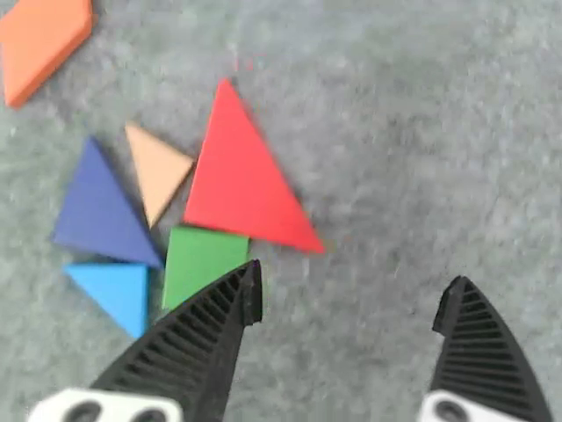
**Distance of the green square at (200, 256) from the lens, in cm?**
17.8cm

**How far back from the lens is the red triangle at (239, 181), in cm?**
18.5cm

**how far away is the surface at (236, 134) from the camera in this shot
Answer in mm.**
186mm

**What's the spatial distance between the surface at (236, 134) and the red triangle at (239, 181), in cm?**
2.2cm

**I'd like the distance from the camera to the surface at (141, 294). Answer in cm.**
17.3cm

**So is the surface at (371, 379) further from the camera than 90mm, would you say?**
yes

